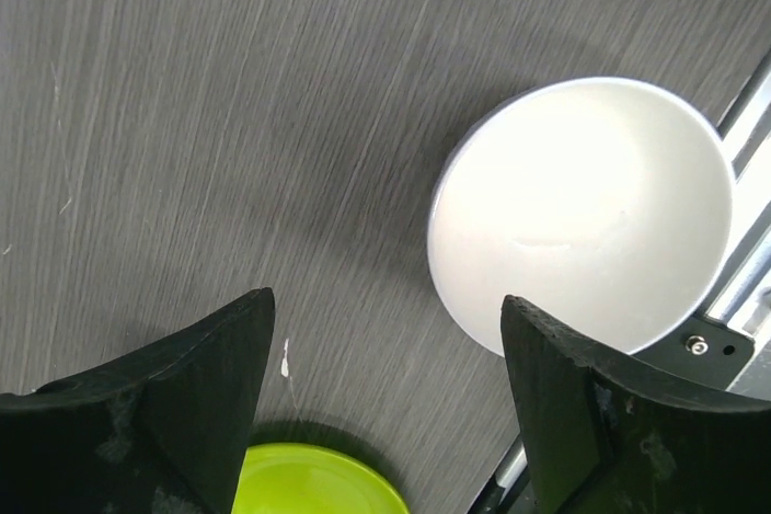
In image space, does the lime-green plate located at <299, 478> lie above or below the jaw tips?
below
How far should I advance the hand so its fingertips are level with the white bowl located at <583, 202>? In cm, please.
7.8 cm
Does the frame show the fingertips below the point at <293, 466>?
no
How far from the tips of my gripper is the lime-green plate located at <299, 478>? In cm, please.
20.6 cm
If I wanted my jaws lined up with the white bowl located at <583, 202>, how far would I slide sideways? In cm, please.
9.2 cm to the right
